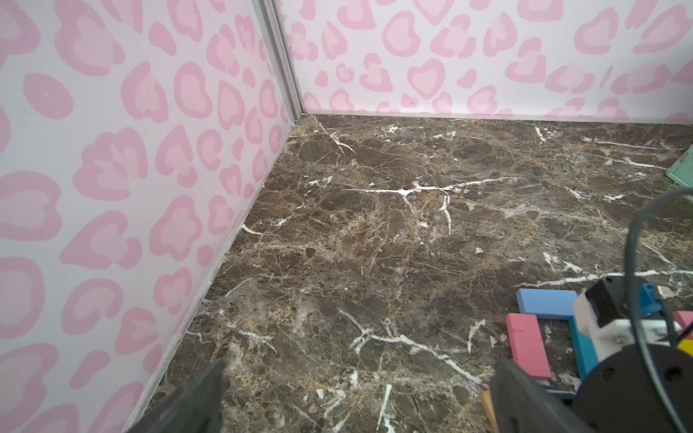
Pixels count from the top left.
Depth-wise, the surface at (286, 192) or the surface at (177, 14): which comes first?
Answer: the surface at (177, 14)
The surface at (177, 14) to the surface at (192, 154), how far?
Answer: 17.0 centimetres
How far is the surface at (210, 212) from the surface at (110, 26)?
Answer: 24.8 centimetres
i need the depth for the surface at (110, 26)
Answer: 30.7 centimetres
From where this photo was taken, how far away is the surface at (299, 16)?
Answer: 53.7 centimetres
